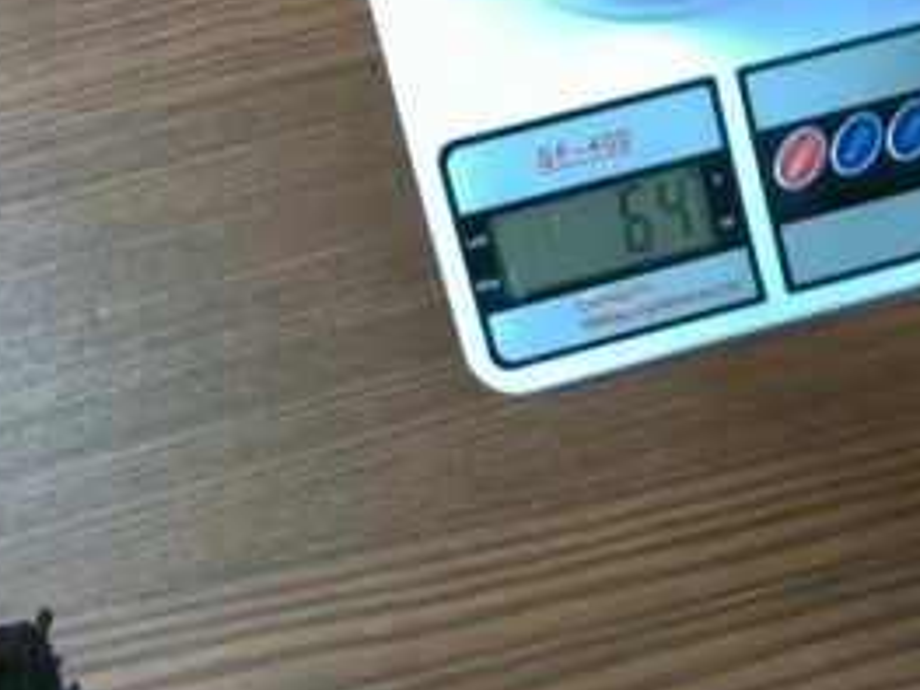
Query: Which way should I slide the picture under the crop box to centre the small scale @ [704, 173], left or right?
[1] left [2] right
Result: [1]
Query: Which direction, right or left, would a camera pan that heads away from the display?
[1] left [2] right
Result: [1]
